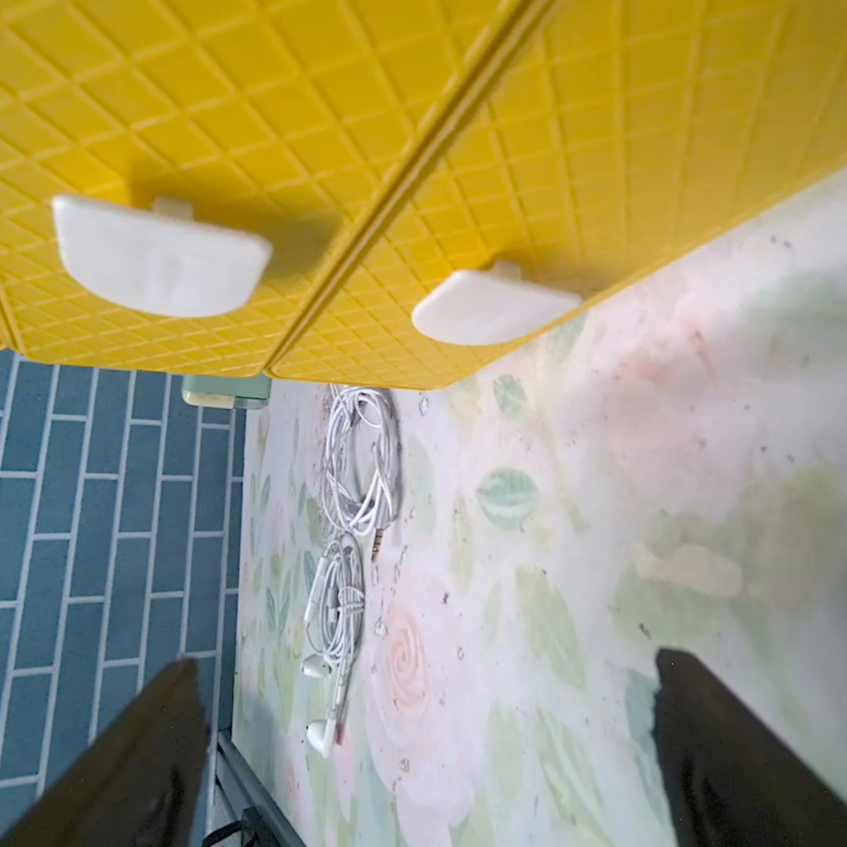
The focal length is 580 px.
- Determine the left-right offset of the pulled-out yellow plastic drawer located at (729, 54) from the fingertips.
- right 4.4 centimeters
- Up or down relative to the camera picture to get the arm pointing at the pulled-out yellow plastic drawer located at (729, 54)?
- up
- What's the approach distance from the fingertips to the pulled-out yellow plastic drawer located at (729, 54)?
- about 2.8 centimeters
